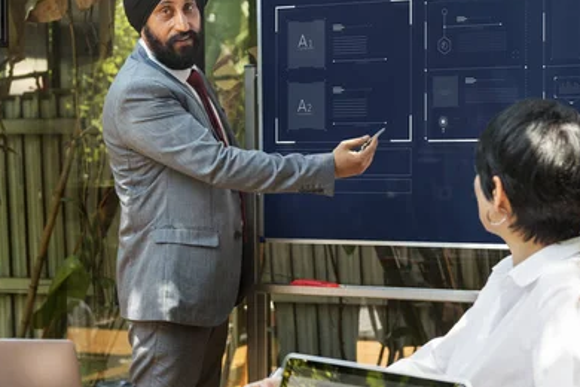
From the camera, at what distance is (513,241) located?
2135 millimetres

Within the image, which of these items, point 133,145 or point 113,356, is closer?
point 133,145

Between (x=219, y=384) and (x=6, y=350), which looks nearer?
(x=6, y=350)

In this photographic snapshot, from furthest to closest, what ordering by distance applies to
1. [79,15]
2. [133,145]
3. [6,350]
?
[79,15]
[133,145]
[6,350]

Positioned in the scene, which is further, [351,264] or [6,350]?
[351,264]

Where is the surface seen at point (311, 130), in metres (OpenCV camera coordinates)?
(0.07, -0.21, 4.07)

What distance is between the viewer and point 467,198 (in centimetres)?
389

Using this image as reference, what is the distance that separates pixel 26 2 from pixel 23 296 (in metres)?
1.18

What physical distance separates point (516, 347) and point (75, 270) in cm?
306

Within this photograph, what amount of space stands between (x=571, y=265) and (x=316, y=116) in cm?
209

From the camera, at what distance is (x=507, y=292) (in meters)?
2.13

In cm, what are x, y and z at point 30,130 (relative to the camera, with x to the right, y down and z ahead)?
(-103, -25, 487)

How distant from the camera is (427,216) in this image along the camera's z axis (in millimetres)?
3945

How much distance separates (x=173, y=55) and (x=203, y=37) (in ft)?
1.90

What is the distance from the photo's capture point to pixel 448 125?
3899 mm

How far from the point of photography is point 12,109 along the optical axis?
192 inches

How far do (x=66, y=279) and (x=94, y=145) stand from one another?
54cm

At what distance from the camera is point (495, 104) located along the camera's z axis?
12.6 feet

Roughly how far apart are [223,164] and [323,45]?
0.64 meters

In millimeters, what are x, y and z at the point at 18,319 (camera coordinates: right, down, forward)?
(-1090, 505, 4942)

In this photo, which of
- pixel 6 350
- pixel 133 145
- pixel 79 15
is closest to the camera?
pixel 6 350

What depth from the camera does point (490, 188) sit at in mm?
2139

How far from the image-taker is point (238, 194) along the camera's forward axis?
3970 millimetres
